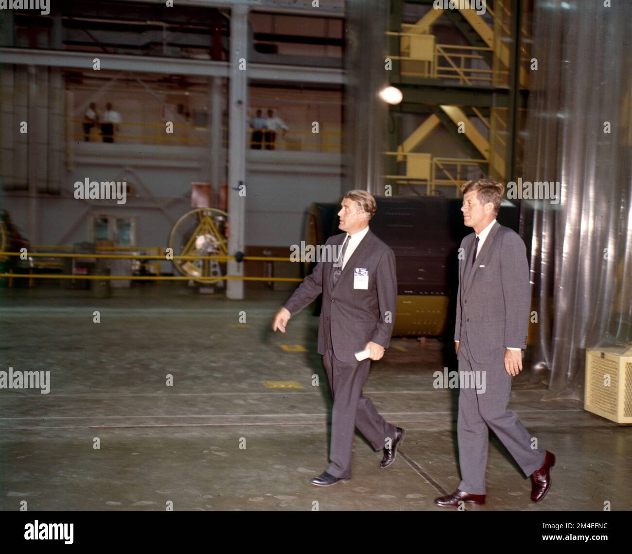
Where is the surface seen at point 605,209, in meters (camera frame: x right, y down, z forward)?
(2.95, -0.69, 7.07)

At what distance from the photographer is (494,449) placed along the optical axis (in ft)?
18.2

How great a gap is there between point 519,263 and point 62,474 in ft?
10.7

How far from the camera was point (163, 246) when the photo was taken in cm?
2138

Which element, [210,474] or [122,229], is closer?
[210,474]

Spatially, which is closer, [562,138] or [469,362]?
[469,362]

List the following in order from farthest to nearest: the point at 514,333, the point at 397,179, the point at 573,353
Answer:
1. the point at 397,179
2. the point at 573,353
3. the point at 514,333

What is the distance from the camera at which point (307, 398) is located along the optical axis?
7102 mm

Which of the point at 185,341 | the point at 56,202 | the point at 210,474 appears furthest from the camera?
the point at 56,202

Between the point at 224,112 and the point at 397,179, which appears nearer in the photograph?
the point at 397,179

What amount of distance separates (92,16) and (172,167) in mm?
5951

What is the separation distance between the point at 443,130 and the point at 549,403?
18.6 m

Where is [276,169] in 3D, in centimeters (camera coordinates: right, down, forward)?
(-117, -317, 2056)

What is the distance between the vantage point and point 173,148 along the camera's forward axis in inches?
813

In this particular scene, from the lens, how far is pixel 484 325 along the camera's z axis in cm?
402

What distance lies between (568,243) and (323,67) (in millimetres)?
11778

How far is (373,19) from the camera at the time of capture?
43.2ft

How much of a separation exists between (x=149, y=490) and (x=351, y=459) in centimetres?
139

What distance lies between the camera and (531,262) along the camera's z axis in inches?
320

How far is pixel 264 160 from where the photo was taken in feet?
67.1

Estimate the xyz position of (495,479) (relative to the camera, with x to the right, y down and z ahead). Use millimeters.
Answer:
(1237, 1398, 4793)

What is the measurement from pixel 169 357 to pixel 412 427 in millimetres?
4079

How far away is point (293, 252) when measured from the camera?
752 inches
